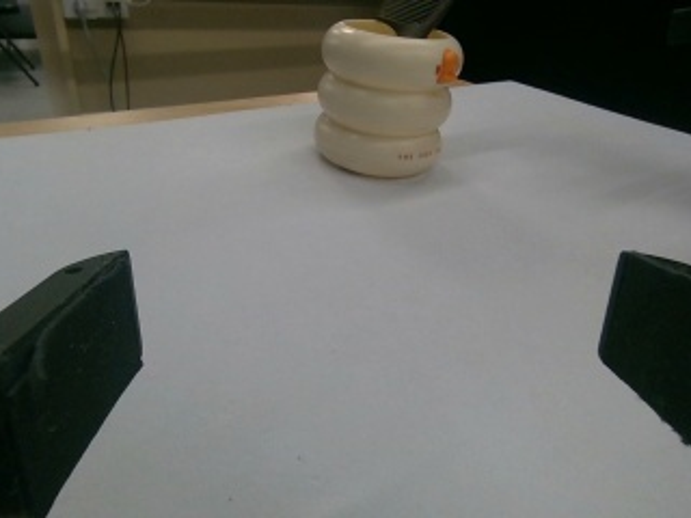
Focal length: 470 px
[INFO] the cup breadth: 3.7 inches
